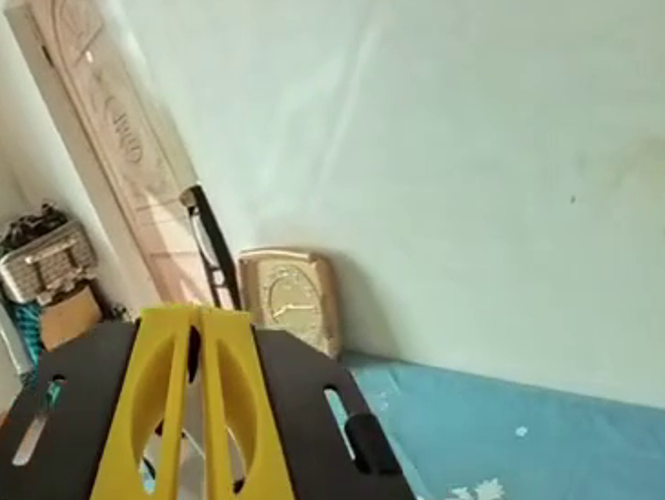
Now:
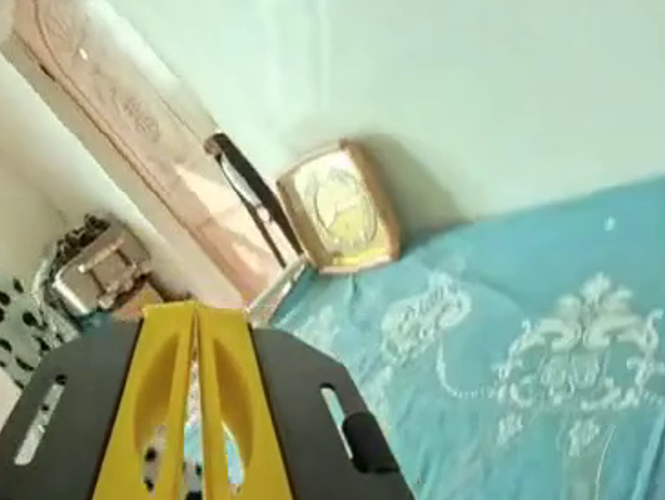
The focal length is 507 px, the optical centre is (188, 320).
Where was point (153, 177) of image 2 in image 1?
[123, 196]
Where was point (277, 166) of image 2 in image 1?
[245, 247]
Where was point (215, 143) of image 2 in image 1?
[192, 195]
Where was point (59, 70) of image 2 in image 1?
[60, 59]
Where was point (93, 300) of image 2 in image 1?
[31, 292]
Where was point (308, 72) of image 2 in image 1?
[302, 178]
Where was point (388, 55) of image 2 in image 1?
[382, 198]
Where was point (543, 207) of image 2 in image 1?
[473, 379]
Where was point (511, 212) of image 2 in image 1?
[443, 370]
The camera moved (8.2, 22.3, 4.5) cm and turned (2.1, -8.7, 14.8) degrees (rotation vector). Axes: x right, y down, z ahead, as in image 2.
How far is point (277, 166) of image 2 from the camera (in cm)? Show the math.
Match in image 1: (245, 247)
Lens distortion: small
With the camera's turn undone = (245, 247) rotated by (-2.1, 8.7, -14.8) degrees = (305, 242)
Disparity in y = 242 - 166 = 76 px
Pixels from centre = 242 - 320 = -78 px
Depth = (focal length * move down - pixels from centre * move ahead) / disparity = (507 * 22.3 - (-78) * 4.5) / 76 = (11306.1 - (-351)) / 76 = 11657.1 / 76 = 153.4 cm
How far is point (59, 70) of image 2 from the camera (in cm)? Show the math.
Match in image 1: (60, 59)
Lens distortion: too large to triangulate
Estimated depth ~ 232.3 cm
